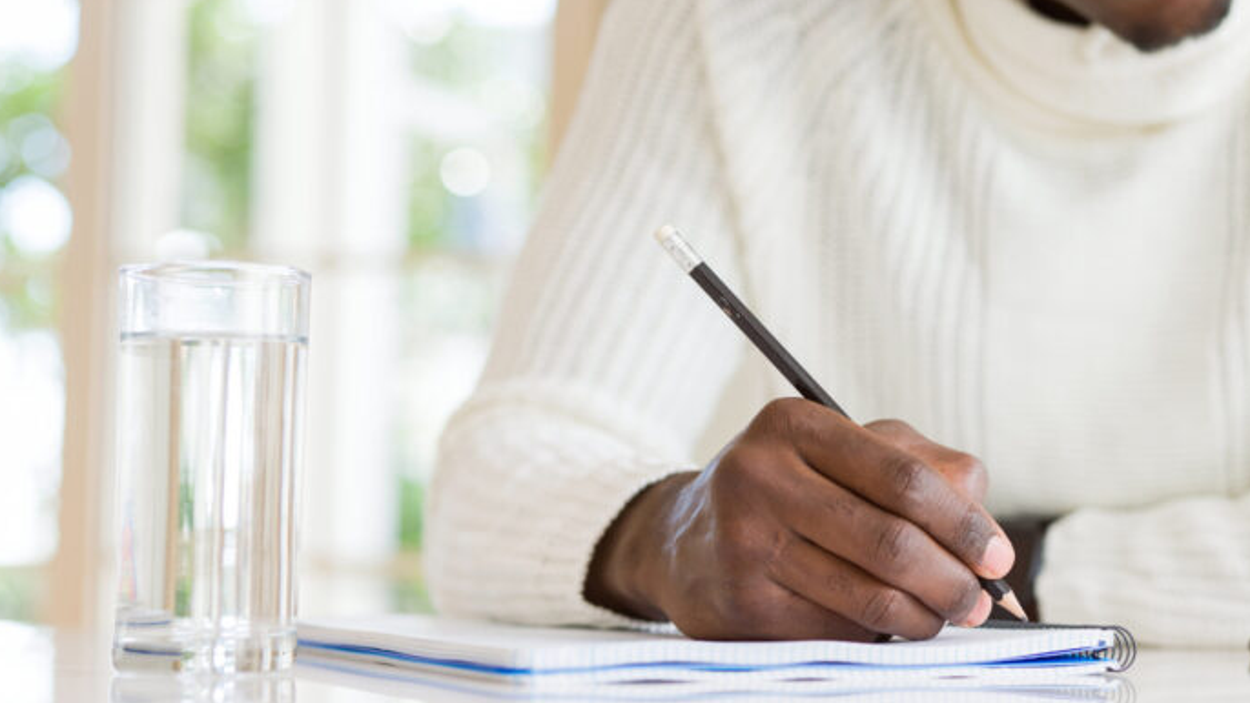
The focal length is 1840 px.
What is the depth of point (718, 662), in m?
0.719
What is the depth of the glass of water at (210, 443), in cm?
73.7
